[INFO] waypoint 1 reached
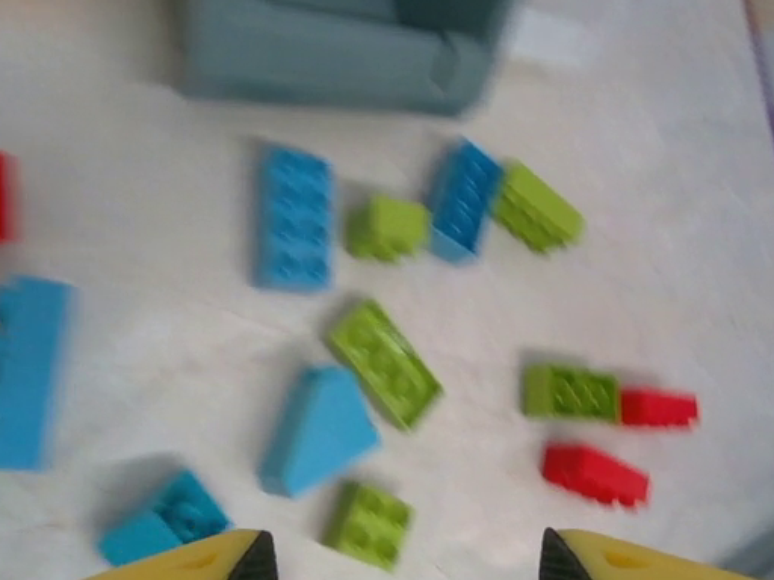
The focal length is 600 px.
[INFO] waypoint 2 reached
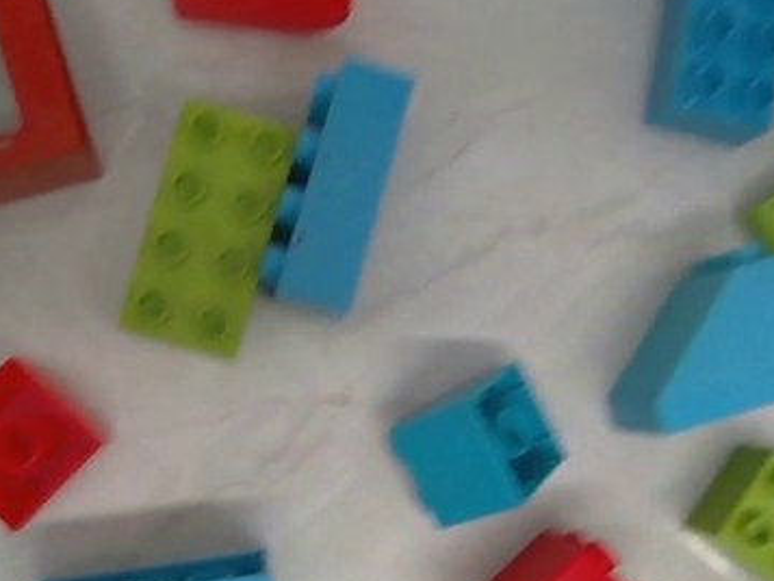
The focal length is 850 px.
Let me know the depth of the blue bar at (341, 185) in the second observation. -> Looking through the camera, the blue bar at (341, 185) in the second observation is about 214 mm away.
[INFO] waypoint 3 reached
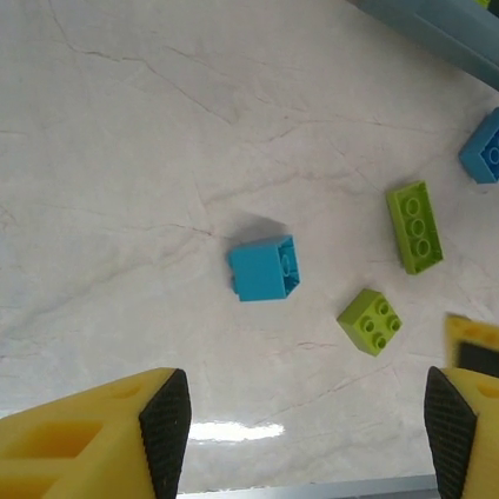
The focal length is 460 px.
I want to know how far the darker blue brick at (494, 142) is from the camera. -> The image puts the darker blue brick at (494, 142) at a depth of 370 mm.
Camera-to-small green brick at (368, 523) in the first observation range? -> The small green brick at (368, 523) in the first observation sits 267 mm from the camera.
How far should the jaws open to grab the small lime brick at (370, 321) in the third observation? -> Side to side, the width of the small lime brick at (370, 321) in the third observation is about 37 mm.
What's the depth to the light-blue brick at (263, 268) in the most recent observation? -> Looking through the camera, the light-blue brick at (263, 268) in the most recent observation is about 262 mm away.
